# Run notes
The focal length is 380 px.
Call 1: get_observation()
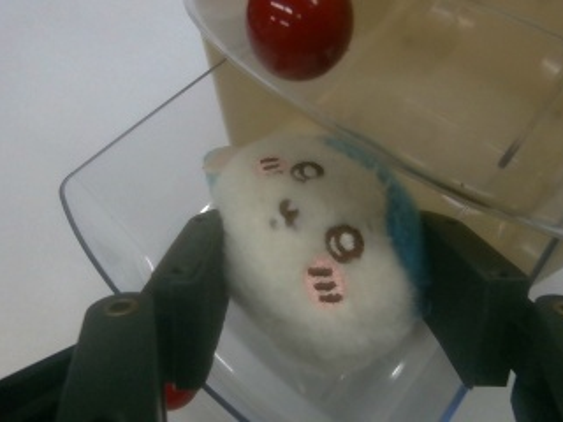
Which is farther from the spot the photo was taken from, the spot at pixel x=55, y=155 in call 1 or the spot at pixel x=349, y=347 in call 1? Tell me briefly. The spot at pixel x=55, y=155 in call 1 is further away.
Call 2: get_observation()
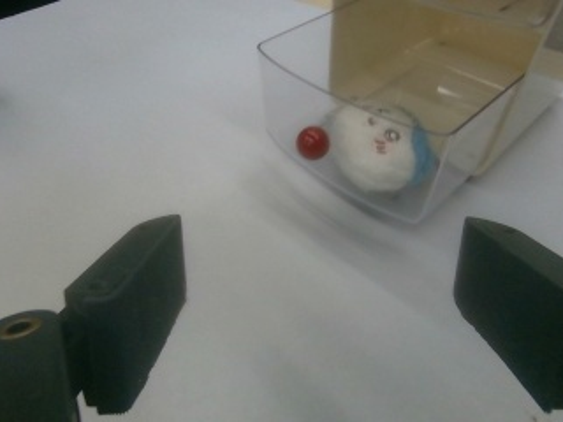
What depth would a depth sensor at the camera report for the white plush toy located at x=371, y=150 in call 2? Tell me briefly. 19.5 cm.
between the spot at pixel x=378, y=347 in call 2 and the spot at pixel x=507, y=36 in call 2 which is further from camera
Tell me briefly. The spot at pixel x=507, y=36 in call 2 is the farther one.
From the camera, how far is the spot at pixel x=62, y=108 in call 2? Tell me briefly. 33.0 cm or so.
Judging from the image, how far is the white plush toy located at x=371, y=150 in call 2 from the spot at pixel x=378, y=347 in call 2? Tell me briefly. My estimate is 9.7 cm.
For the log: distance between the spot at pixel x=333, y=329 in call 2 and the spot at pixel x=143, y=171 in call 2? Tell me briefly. Around 17.2 cm, point to point.
